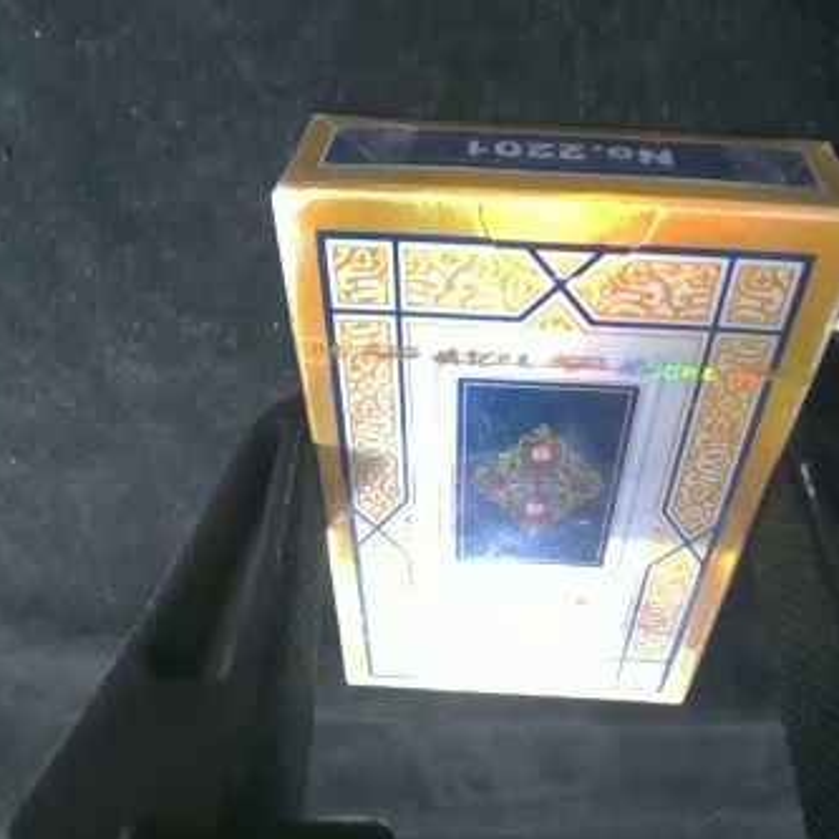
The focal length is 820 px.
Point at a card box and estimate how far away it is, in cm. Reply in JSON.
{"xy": [568, 416], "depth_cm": 11.2}
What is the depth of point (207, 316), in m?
0.114
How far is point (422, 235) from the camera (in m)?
0.096
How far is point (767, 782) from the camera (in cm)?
19.7
